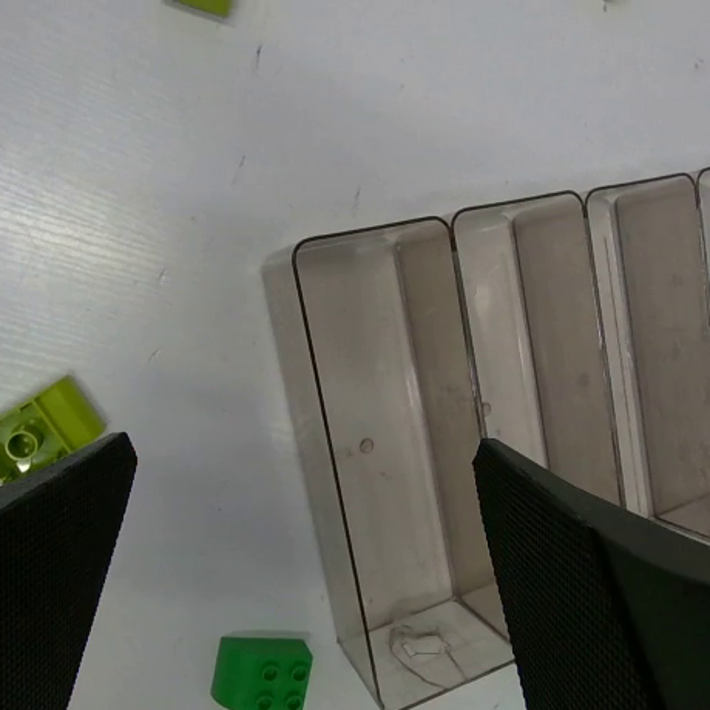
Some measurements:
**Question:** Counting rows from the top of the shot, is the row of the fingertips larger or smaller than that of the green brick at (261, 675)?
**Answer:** Smaller.

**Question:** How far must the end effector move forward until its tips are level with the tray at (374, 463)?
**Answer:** 9.8 centimeters.

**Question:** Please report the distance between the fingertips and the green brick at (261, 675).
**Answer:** 20.9 centimeters.

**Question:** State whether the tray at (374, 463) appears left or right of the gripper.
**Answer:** Right.

